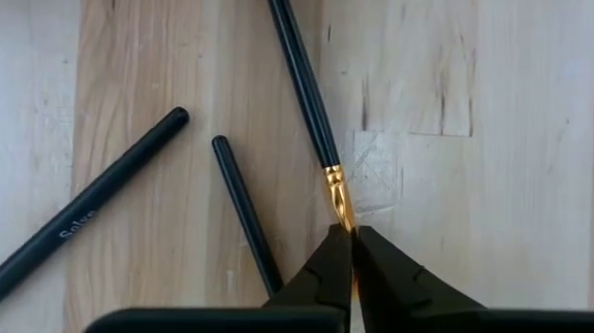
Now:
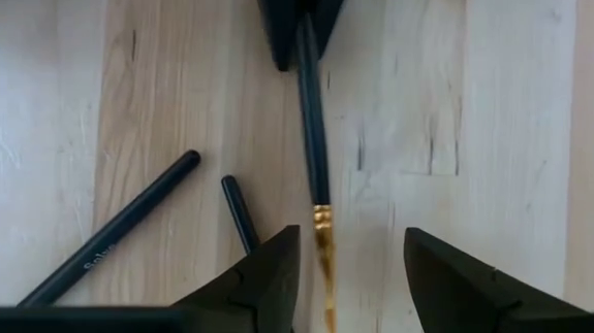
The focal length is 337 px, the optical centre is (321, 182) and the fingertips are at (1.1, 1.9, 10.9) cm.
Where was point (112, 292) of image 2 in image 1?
[92, 263]
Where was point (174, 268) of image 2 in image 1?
[161, 237]
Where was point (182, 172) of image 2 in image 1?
[168, 132]
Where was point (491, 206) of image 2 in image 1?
[510, 169]
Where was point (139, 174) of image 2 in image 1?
[122, 135]
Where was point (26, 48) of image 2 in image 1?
out of view
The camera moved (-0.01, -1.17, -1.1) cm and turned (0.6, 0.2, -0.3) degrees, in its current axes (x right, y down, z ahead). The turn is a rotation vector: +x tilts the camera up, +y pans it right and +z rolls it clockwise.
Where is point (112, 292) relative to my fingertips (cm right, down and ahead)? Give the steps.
Same point in image 1: (92, 263)
Lens distortion: small
With the camera's turn undone = (92, 263) rotated by (-0.6, -0.2, 0.3) degrees = (89, 266)
Shift in y = 266 - 292 = -26 px
Pixels from centre = 266 - 182 = 84 px
Depth = (focal length * move down - pixels from centre * move ahead) / shift = (337 * (-1.17) - 84 * (-1.1)) / (-26) = (-394.29 - (-92.4)) / (-26) = -301.89 / (-26) = 11.6 cm
Right of the camera = (x - centre x) * depth / focal length = (112 - 321) * 11.6 / 337 = -7.2 cm
Down from the camera = (y - centre y) * depth / focal length = (292 - 182) * 11.6 / 337 = 3.8 cm
From the fingertips = (right, down, depth) - fingertips = (-7.2, 3.8, 11.6) - (1.1, 1.9, 10.9) = (-8.3, 1.9, 0.7) cm
Is that point where the fingertips would close? no
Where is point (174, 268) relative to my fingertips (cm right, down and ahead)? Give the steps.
Same point in image 1: (161, 237)
Lens distortion: small
With the camera's turn undone = (161, 237) rotated by (-0.6, -0.2, 0.3) degrees = (159, 240)
Shift in y = 240 - 268 = -28 px
Pixels from centre = 240 - 182 = 58 px
Depth = (focal length * move down - pixels from centre * move ahead) / shift = (337 * (-1.17) - 58 * (-1.1)) / (-28) = (-394.29 - (-63.8)) / (-28) = -330.49 / (-28) = 11.8 cm
Right of the camera = (x - centre x) * depth / focal length = (174 - 321) * 11.8 / 337 = -5.1 cm
Down from the camera = (y - centre y) * depth / focal length = (268 - 182) * 11.8 / 337 = 3.0 cm
From the fingertips = (right, down, depth) - fingertips = (-5.1, 3.0, 11.8) - (1.1, 1.9, 10.9) = (-6.2, 1.1, 0.9) cm
Is that point where the fingertips would close? no
